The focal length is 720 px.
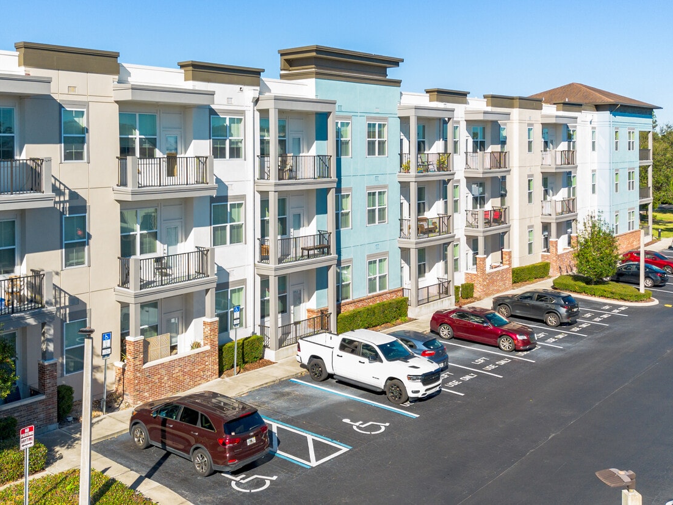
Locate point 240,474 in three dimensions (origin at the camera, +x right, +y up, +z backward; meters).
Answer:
(-2.39, -5.52, -18.05)

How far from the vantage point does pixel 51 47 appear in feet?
67.5

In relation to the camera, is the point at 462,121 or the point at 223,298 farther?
the point at 462,121

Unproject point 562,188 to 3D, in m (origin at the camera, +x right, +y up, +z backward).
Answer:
(14.99, 4.20, -47.69)

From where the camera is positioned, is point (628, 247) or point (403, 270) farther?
point (628, 247)

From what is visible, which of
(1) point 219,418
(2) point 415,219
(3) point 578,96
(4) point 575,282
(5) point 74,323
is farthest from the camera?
(3) point 578,96

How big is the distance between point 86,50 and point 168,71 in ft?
11.8

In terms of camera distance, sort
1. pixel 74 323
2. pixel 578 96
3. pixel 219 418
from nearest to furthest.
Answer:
pixel 219 418 → pixel 74 323 → pixel 578 96

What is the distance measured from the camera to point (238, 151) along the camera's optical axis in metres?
26.8

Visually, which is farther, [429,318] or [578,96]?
[578,96]

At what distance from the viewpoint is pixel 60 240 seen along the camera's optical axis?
21404mm

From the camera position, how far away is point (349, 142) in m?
31.5

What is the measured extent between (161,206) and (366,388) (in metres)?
9.21

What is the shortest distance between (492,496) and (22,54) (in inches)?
667

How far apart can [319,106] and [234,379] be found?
11.1 m

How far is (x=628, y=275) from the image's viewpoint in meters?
43.1

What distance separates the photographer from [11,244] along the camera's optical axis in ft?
67.7

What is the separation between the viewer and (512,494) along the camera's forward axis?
1677 centimetres

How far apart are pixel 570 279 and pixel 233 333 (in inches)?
889

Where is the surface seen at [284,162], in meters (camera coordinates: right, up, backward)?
(-2.02, 3.46, -27.95)

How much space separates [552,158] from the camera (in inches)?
1784

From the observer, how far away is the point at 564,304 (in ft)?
109

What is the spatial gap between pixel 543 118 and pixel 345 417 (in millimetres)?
29197
